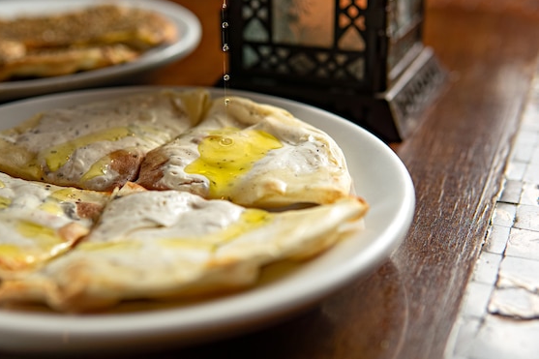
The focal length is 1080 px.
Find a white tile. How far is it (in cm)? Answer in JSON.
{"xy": [476, 299], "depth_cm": 43.1}
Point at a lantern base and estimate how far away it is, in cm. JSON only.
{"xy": [372, 107], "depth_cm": 59.2}
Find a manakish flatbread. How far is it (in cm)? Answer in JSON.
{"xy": [178, 251], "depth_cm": 39.9}
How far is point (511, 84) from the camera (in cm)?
68.9
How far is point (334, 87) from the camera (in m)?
0.606
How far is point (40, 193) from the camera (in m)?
0.460
